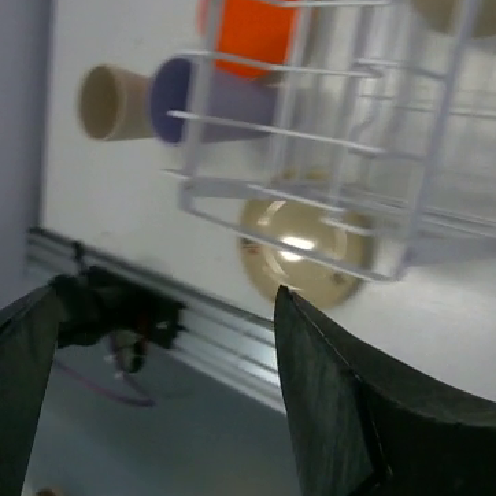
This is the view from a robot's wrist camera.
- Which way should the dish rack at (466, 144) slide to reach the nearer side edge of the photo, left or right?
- right
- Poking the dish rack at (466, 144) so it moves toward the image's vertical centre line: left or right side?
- right
